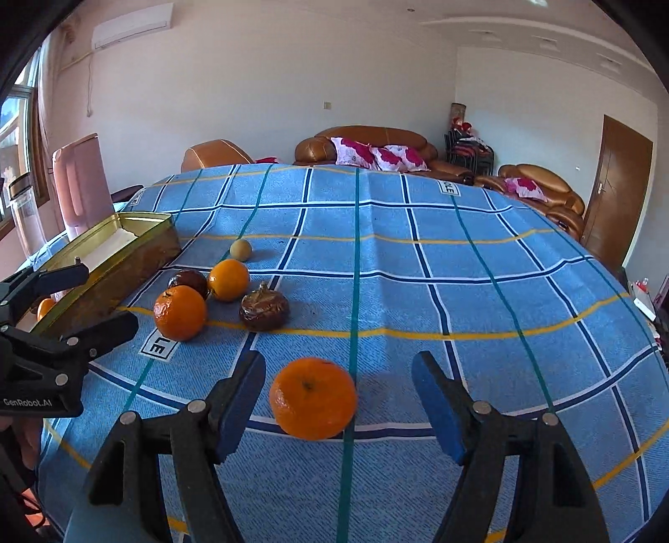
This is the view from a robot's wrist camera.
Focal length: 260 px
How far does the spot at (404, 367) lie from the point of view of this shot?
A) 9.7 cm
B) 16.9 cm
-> B) 16.9 cm
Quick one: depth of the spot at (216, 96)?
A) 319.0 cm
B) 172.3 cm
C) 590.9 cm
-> B) 172.3 cm
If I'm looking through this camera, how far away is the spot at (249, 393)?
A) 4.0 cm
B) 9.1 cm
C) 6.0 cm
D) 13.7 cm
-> B) 9.1 cm
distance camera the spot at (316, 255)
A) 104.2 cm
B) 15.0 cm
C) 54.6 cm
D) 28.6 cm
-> D) 28.6 cm
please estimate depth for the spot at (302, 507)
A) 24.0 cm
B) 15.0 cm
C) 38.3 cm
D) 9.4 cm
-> D) 9.4 cm
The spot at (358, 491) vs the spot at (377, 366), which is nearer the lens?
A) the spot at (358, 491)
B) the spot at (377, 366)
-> A) the spot at (358, 491)
